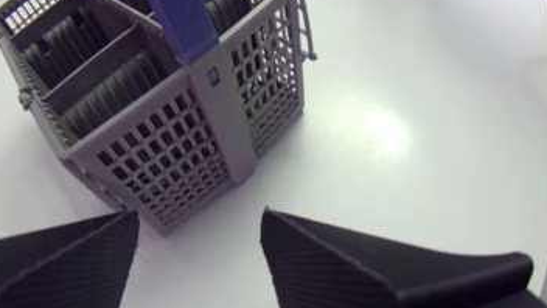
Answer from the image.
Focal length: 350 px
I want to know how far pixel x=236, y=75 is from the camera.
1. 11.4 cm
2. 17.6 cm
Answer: 2
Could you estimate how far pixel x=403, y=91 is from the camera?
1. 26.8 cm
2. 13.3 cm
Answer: 1
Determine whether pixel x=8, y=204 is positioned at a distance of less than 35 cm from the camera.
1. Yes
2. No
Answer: 1
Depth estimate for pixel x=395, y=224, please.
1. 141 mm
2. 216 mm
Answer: 2
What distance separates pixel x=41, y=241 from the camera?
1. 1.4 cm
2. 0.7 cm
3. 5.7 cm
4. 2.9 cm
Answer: 3
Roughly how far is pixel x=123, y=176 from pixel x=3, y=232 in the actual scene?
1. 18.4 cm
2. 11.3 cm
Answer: 1
